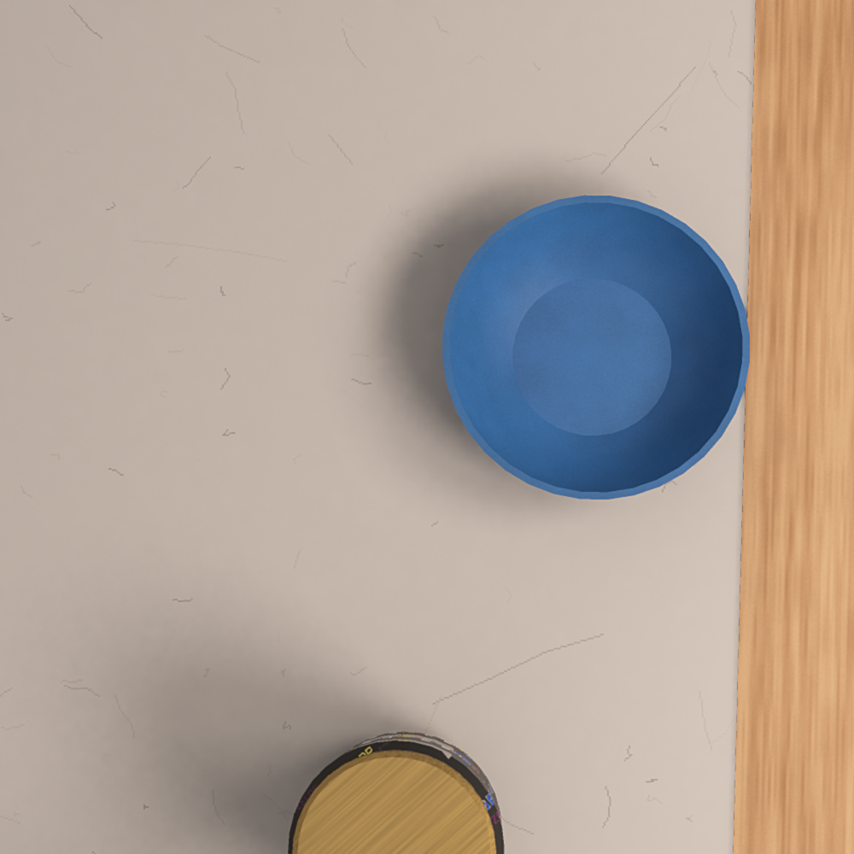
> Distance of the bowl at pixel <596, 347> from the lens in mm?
roughly 903 mm
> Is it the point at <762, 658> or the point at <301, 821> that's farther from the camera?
the point at <762, 658>
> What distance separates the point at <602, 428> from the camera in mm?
roughly 899 mm
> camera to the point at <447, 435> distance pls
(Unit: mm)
roughly 904 mm
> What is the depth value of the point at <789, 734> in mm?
roughly 887 mm
